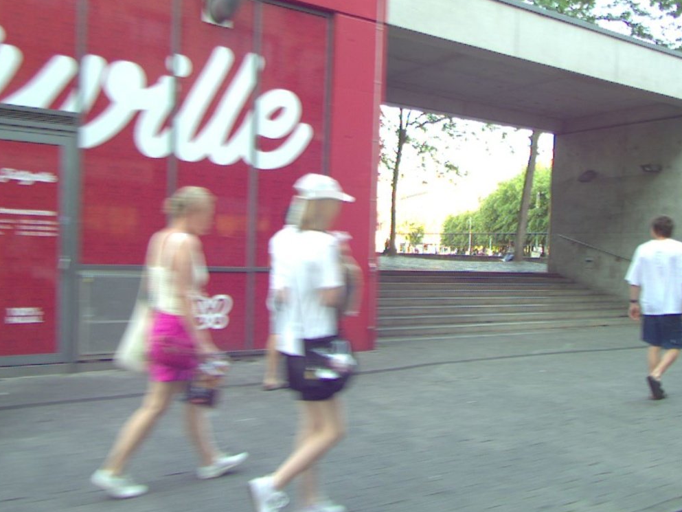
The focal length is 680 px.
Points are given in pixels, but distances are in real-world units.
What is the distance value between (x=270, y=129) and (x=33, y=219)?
2.95 meters

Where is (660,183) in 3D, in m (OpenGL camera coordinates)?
(6.74, 1.46, -14.72)

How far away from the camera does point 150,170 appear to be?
24.3 ft

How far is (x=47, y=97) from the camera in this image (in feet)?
22.2

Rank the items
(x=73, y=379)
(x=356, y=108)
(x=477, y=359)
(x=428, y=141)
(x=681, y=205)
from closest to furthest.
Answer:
(x=73, y=379) → (x=477, y=359) → (x=356, y=108) → (x=681, y=205) → (x=428, y=141)

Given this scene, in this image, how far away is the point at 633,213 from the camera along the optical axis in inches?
597

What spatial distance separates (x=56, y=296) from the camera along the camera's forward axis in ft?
22.7

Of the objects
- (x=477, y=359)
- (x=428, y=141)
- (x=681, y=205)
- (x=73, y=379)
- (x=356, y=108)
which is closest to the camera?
(x=73, y=379)

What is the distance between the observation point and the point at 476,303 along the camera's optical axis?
12591 mm

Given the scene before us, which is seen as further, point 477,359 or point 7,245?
point 477,359

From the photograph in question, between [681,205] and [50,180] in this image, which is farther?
[681,205]

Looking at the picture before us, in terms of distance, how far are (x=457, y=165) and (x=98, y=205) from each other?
27789 mm

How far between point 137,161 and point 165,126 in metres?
0.52

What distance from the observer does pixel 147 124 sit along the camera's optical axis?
737 cm

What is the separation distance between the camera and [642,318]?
6.92 metres

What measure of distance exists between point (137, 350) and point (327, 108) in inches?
225

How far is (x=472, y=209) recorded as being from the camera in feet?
231

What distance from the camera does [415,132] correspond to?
3322cm

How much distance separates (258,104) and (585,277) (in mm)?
10686

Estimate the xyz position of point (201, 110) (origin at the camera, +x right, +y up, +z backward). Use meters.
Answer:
(-1.61, 1.60, -7.74)

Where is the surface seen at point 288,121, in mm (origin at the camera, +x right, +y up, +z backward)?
(-670, 1594, -8394)

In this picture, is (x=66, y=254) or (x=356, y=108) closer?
(x=66, y=254)

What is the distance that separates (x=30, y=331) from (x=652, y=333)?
20.5 ft
